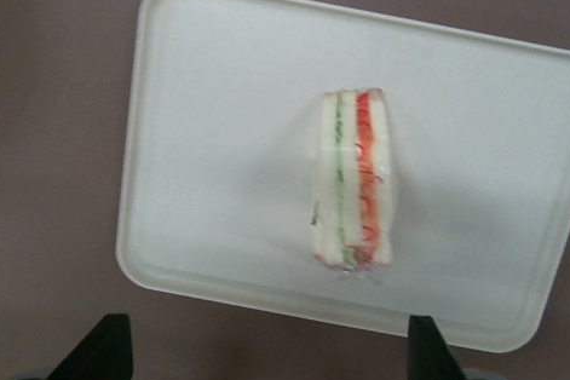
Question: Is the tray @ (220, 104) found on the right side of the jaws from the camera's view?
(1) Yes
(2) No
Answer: 2

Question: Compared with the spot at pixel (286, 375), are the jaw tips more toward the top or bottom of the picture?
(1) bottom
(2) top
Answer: 2

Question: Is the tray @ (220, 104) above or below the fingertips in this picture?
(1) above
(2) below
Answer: 1

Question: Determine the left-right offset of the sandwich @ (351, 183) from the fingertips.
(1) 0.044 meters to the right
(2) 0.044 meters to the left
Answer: 1

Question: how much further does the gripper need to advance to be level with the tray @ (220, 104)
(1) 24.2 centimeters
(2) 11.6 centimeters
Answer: 1

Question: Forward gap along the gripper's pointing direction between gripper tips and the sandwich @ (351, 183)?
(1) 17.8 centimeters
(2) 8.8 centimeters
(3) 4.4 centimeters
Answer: 1

